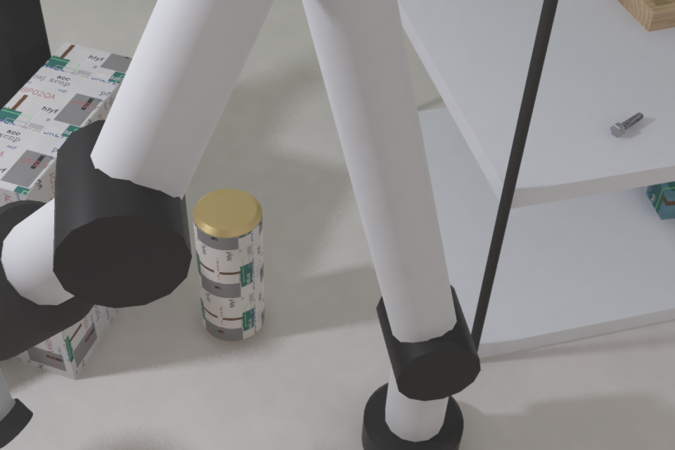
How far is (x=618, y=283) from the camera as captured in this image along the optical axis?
861mm

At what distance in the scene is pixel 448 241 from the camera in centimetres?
88.9

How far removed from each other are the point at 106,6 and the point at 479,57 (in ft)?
1.834

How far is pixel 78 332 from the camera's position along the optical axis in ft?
2.522

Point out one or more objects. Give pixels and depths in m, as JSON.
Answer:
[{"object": "can", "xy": [230, 263], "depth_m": 0.746}]

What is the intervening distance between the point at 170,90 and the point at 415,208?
0.613 feet

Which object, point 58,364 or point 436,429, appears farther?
point 58,364

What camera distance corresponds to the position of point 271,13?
1.171m

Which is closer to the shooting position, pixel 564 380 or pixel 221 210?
pixel 221 210

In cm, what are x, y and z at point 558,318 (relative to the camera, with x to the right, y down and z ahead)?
(18.9, 8.0, 83.0)

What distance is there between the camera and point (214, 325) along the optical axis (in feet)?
2.641

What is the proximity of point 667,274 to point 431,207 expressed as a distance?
40.1 centimetres

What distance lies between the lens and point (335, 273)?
878 mm

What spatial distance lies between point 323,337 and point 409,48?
44.0 cm

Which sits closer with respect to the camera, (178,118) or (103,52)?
(178,118)

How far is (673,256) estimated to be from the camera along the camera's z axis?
0.886 meters

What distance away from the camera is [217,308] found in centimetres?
78.6

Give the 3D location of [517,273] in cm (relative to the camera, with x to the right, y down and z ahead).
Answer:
(16.1, 4.4, 86.4)
